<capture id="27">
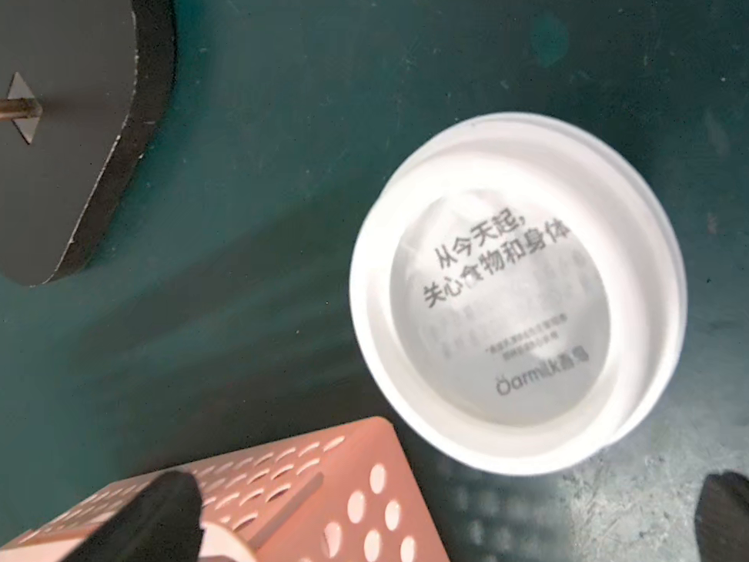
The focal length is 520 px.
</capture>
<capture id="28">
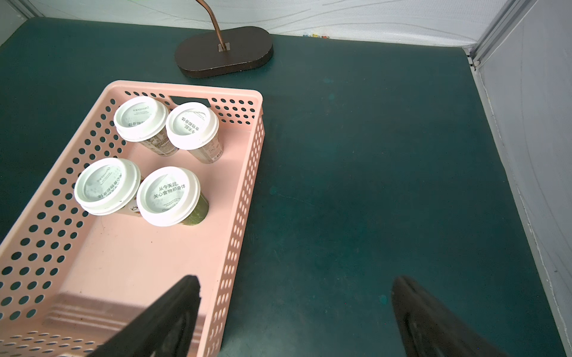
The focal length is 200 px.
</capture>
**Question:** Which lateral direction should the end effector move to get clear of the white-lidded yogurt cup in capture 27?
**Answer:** Left

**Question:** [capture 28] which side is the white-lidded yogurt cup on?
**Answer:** Left

